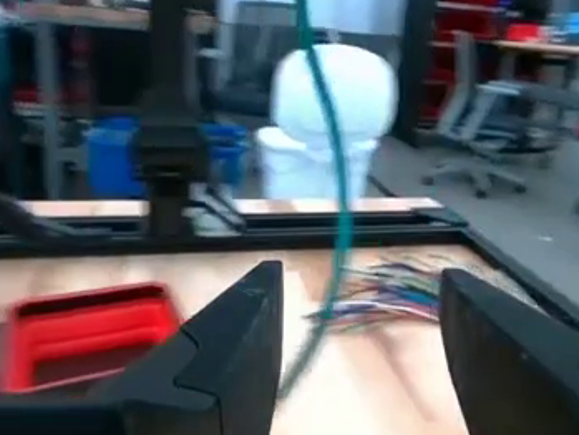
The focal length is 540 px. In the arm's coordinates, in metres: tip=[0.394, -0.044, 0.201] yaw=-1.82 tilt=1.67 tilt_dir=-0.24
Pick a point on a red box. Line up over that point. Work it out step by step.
Red box: at (77, 334)
Spot straight below the gripper: (366, 286)
Error right in the picture ≈ -0.183 m
Error up in the picture ≈ 0.263 m, ignoring height (the point only appears below the landing spot because of the viewpoint)
Picture right, in the arm's axes = (cos(yaw), sin(yaw)) = (cos(-1.82), sin(-1.82)) = (-0.247, -0.969)
Picture up, in the arm's axes = (-sin(yaw), cos(yaw)) = (0.969, -0.247)
Move = error right · picture right + error up · picture up = -0.183 · (-0.247, -0.969) + 0.263 · (0.969, -0.247) = (0.300, 0.112) m
New position = tip + move = (0.394, -0.044) + (0.300, 0.112) = (0.694, 0.068) m
Distance to move = √(0.300² + 0.112²) = 0.320 m
Lined up already (within 0.02 m)? 0.320 ≥ 0.02, so no
